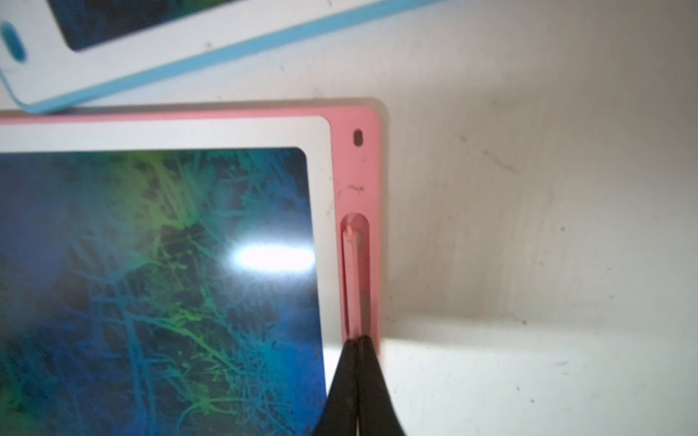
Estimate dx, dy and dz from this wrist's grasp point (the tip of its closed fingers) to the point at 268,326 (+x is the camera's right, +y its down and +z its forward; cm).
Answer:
(-3.6, -0.7, 0.8)

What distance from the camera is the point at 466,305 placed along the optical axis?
9.6 cm

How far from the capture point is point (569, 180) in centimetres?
8.0

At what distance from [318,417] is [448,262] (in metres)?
0.093

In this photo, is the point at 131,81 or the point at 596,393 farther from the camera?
the point at 596,393

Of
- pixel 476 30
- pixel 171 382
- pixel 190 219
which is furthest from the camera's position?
pixel 171 382

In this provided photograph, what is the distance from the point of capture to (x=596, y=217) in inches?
3.25

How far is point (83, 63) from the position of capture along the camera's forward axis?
0.253 feet

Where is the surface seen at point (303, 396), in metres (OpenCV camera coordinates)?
(-0.022, 0.078, 0.113)

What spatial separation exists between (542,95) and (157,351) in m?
0.176

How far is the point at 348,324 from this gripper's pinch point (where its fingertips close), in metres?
0.011

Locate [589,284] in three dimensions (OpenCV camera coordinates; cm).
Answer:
(8.7, 2.4, 8.9)

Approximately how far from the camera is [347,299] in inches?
3.78

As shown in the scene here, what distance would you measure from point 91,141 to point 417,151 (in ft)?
0.363

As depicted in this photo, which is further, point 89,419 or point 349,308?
point 89,419

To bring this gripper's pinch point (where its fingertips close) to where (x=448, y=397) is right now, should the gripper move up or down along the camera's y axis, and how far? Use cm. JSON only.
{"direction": "down", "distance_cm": 2.5}

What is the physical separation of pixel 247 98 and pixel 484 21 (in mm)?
74

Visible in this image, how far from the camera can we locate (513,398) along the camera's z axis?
107mm

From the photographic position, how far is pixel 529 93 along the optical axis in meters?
0.074

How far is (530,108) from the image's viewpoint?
75mm

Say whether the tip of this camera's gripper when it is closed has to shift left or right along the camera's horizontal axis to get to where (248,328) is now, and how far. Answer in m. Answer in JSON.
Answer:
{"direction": "left", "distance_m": 0.044}

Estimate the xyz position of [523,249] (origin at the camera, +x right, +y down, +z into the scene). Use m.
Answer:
(0.062, 0.011, 0.088)

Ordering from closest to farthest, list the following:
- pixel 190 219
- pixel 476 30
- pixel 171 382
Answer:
pixel 476 30 < pixel 190 219 < pixel 171 382

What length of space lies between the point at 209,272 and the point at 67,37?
3.19 inches

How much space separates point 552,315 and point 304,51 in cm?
12.5

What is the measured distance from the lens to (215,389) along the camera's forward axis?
0.115 metres

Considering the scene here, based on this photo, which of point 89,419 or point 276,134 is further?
point 89,419
